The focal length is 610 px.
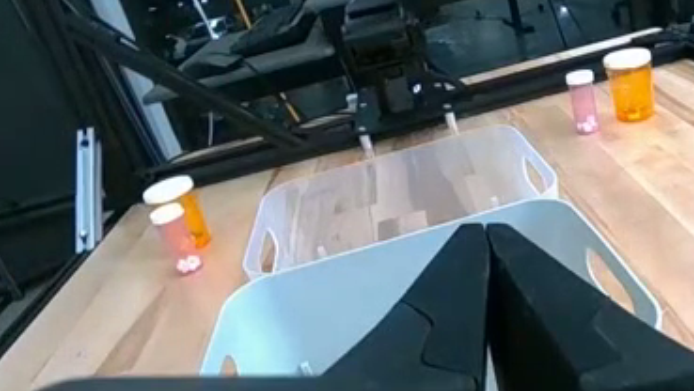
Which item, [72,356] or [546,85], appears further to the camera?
[546,85]

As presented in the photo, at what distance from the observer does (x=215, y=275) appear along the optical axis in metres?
0.56

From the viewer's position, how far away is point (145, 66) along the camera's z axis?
726 mm

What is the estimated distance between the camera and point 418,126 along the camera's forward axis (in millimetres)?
734

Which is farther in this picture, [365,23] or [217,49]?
[217,49]

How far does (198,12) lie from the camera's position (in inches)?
142.58

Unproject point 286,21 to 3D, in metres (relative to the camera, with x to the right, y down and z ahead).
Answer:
(-0.122, -0.360, 1.255)

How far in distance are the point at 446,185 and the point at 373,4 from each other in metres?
0.26

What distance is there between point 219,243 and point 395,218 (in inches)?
7.22

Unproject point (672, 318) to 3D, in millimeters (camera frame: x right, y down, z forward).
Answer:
(186, 71, 331)

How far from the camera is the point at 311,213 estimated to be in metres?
0.61

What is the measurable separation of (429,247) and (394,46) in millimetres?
436

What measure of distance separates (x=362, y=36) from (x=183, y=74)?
0.22 m

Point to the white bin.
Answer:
(382, 303)

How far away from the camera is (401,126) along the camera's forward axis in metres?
0.73

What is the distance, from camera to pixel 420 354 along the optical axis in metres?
0.06

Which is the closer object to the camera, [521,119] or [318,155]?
[521,119]

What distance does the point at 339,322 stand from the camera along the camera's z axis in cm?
35.4
